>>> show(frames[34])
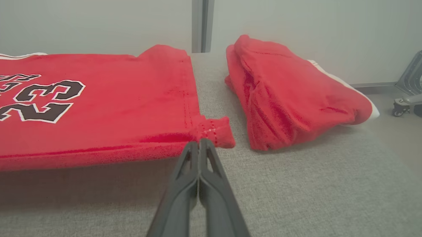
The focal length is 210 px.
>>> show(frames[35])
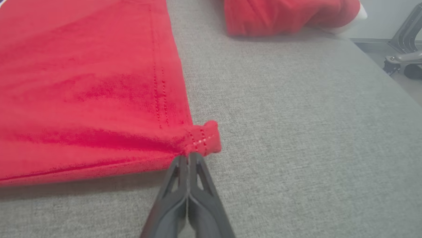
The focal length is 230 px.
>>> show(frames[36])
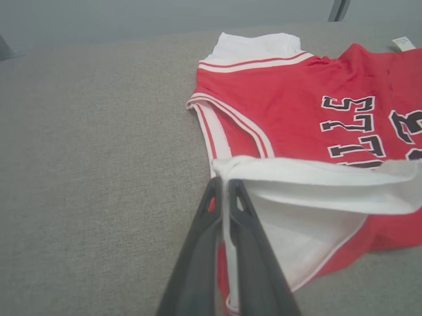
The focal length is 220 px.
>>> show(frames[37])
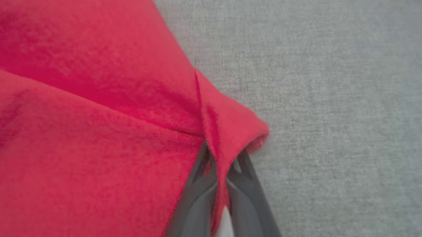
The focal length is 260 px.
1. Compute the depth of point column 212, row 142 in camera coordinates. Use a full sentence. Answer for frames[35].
The distance between the lens and point column 212, row 142 is 0.120 metres.
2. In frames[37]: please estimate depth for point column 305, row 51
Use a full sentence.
Point column 305, row 51 appears at a camera distance of 0.115 metres.
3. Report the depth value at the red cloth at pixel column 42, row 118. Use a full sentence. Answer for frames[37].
The image puts the red cloth at pixel column 42, row 118 at a depth of 0.099 metres.
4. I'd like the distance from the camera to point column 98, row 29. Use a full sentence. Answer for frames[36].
The estimated depth of point column 98, row 29 from the camera is 0.618 metres.
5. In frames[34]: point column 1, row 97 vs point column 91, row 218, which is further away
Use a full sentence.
Given point column 1, row 97 and point column 91, row 218, the farther one from the lens is point column 1, row 97.
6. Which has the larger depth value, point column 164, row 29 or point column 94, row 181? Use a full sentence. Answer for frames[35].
Of the two, point column 164, row 29 and point column 94, row 181, the farther is point column 164, row 29.
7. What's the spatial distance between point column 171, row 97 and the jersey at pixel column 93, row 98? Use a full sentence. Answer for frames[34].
The jersey at pixel column 93, row 98 lies at a distance from point column 171, row 97 of about 0.088 metres.
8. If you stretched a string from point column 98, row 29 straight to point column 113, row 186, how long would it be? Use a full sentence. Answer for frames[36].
The distance from point column 98, row 29 to point column 113, row 186 is 0.611 metres.
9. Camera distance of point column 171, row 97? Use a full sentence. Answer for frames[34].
The distance between the lens and point column 171, row 97 is 0.238 metres.
